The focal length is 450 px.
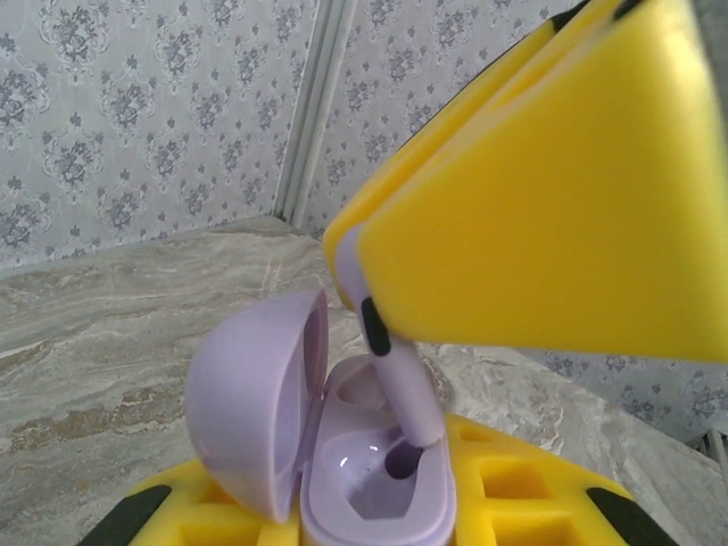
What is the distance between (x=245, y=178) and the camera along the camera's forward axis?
2.357 feet

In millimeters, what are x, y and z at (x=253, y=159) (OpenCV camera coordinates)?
(-174, -182, 715)

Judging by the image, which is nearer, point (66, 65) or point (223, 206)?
point (66, 65)

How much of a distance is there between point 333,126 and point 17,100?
0.449 m

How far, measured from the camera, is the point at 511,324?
5.0cm

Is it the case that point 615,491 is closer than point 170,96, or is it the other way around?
point 615,491

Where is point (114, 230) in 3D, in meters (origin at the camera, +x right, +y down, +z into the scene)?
(-0.312, -0.054, 0.559)

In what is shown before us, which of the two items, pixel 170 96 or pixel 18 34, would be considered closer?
pixel 18 34

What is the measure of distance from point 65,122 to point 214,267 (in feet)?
0.721

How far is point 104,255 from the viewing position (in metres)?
0.520

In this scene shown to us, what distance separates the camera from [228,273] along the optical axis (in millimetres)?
562

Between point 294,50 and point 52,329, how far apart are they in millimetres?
518

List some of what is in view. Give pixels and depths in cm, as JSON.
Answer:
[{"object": "open lilac charging case", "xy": [341, 472], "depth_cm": 6.1}, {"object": "earbud", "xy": [398, 381], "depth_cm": 6.1}]

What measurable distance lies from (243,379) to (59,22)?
50.9cm

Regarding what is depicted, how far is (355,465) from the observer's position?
0.062m

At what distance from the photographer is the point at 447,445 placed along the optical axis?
6.5 cm

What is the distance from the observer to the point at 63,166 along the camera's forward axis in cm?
47.1

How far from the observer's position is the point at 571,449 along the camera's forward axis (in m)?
0.462
